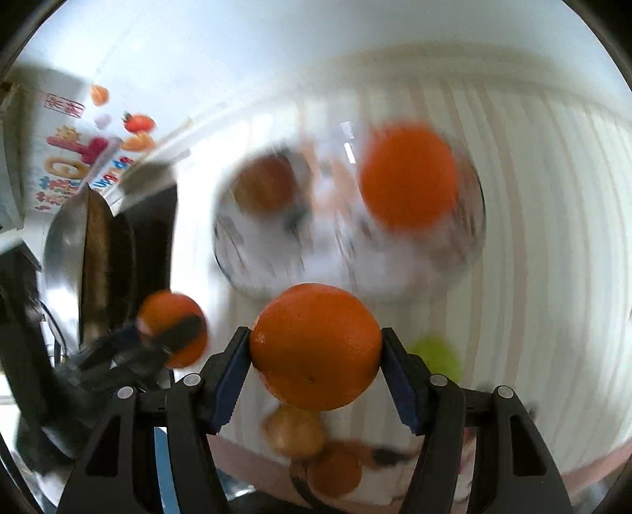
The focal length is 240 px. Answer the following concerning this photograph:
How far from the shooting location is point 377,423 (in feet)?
0.665

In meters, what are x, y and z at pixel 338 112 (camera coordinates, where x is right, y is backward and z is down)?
(0.029, -0.242, -0.183)

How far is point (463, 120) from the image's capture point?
7.22 inches

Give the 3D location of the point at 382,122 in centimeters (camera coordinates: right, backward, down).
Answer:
(7.4, -22.0, -15.7)

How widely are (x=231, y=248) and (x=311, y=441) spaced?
8.60 inches

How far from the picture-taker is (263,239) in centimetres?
26.2

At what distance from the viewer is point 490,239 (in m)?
0.174

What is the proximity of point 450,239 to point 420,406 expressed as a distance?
0.160 meters

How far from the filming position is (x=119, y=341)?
5.49 inches

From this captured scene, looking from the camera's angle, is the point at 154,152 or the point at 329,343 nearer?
the point at 329,343

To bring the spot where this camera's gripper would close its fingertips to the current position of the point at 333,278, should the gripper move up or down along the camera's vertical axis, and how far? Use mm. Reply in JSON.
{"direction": "up", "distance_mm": 28}

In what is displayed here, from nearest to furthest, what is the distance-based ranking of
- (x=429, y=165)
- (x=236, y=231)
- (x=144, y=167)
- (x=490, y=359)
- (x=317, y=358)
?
(x=317, y=358)
(x=429, y=165)
(x=490, y=359)
(x=236, y=231)
(x=144, y=167)

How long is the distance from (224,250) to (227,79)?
0.214m

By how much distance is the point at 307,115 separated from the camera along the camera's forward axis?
10.20 inches

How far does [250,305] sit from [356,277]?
0.428 ft

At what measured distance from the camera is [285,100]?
0.254 metres

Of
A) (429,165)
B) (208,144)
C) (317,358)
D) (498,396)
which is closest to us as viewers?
(498,396)

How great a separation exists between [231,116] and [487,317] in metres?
0.384

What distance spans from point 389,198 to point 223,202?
197mm

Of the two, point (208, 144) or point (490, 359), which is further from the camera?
point (208, 144)

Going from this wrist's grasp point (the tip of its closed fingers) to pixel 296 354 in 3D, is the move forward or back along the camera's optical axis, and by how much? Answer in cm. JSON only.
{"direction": "back", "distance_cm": 3.5}

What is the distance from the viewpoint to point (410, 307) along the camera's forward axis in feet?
0.662

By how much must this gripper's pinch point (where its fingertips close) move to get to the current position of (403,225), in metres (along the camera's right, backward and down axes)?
(0.059, -0.026, -0.065)

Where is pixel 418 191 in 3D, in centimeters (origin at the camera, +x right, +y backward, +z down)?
(6.5, -13.7, -4.8)

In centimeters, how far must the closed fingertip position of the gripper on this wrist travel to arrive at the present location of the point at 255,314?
15.6

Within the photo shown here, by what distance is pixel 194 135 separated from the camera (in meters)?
0.311

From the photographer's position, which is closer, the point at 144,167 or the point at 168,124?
the point at 168,124
